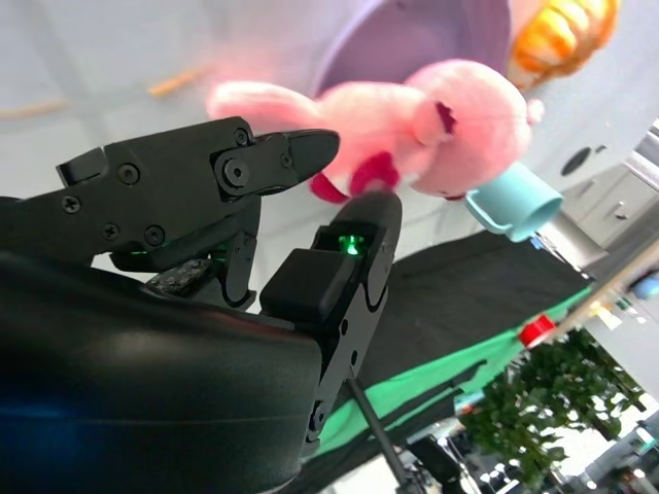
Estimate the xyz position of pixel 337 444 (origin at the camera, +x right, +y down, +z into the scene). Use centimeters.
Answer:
(1.0, 41.3, 85.9)

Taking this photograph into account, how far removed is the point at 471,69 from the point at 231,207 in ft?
0.78

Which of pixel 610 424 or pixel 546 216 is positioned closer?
pixel 546 216

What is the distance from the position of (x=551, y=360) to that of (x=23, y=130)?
12.420ft

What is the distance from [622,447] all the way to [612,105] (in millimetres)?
3726

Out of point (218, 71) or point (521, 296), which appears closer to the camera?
point (218, 71)

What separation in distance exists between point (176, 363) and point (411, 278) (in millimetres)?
923

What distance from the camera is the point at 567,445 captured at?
3332mm

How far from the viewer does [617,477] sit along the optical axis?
10.671ft

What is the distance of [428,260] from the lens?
0.99 metres

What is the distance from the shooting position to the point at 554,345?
10.755ft

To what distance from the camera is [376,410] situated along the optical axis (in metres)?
0.87

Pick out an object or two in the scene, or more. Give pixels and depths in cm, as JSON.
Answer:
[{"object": "doll", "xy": [413, 125], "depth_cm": 25.4}]

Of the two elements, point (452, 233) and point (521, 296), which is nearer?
point (452, 233)

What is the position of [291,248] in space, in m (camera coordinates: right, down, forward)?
(-0.046, -0.002, 0.461)

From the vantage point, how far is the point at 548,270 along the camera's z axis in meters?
1.01

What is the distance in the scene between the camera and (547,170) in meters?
0.61

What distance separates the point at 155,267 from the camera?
9.0cm
